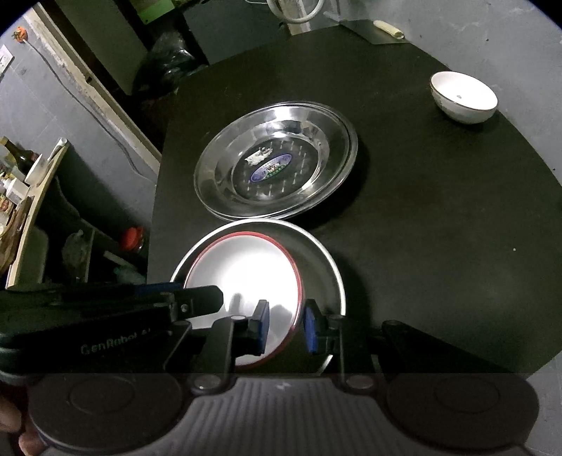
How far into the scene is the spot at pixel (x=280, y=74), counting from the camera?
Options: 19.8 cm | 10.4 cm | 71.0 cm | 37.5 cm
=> 37.5 cm
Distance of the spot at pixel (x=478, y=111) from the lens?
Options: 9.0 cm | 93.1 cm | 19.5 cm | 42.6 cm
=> 19.5 cm
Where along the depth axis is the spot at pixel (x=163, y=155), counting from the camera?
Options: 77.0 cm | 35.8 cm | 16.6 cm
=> 35.8 cm
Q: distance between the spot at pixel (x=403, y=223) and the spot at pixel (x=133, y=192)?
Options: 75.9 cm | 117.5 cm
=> 117.5 cm
